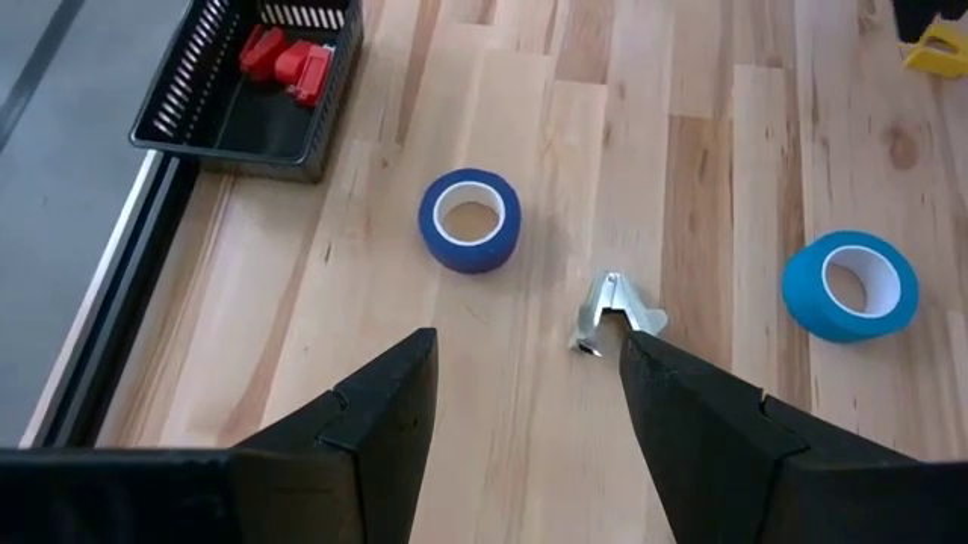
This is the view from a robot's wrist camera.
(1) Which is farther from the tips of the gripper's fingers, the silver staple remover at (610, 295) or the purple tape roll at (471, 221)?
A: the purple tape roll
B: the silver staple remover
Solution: A
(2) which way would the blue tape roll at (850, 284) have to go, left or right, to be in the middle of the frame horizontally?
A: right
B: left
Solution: B
